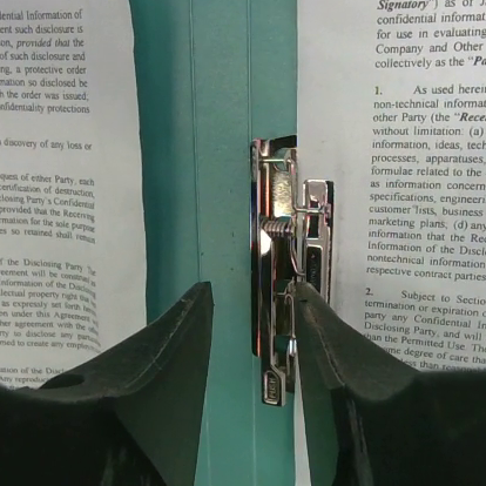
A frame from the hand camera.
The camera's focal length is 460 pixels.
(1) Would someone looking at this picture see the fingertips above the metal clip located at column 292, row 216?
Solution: no
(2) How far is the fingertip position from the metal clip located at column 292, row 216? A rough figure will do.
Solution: 3 cm
